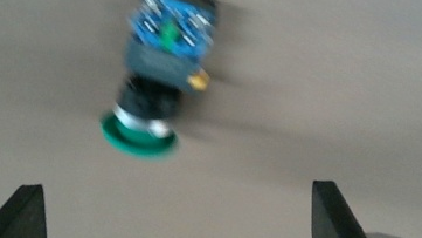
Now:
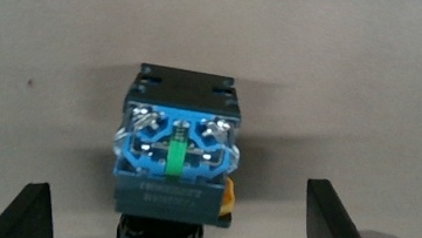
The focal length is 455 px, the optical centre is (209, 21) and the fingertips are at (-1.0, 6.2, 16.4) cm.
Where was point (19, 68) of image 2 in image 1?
out of view
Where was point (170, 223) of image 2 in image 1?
[158, 84]
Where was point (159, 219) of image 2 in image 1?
[152, 79]
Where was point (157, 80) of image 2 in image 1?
out of view
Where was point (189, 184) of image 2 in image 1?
[175, 56]
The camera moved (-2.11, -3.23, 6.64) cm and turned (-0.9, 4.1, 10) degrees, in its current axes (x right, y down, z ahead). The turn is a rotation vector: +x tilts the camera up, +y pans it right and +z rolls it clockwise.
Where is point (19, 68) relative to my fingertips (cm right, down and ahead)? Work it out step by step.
Same point in image 1: out of view, so can't triangulate
Depth by eye ≈ 15.3 cm
Right of the camera = (x − centre x) × depth / focal length = (19 − 209) × 15.3 / 455 = -6.4 cm
Down from the camera = (y − centre y) × depth / focal length = (68 − 21) × 15.3 / 455 = 1.6 cm
From the fingertips = (right, down, depth) − fingertips = (-6.4, 1.6, 15.3) − (-1.0, 6.2, 16.4) = (-5.4, -4.6, -1.1) cm
If I closed now, would that point be between the fingertips? no
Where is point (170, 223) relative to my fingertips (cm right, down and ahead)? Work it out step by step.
Same point in image 1: (158, 84)
Lens distortion: small
Without the rotation = (158, 84) rotated by (0.9, -4.1, -10) degrees = (136, 88)
Shift in y = 88 − 223 = -135 px
Pixels from centre = 88 − 21 = 67 px
Depth = (focal length × move down − pixels from centre × move ahead) / shift = (455 × (-3.23) − 67 × 6.64) / (-135) = (-1469.65 − 444.88) / (-135) = -1914.53 / (-135) = 14.2 cm
Right of the camera = (x − centre x) × depth / focal length = (170 − 209) × 14.2 / 455 = -1.2 cm
Down from the camera = (y − centre y) × depth / focal length = (223 − 21) × 14.2 / 455 = 6.3 cm
From the fingertips = (right, down, depth) − fingertips = (-1.2, 6.3, 14.2) − (-1.0, 6.2, 16.4) = (-0.2, 0.1, -2.2) cm
If I closed now, would that point be between the fingertips? yes
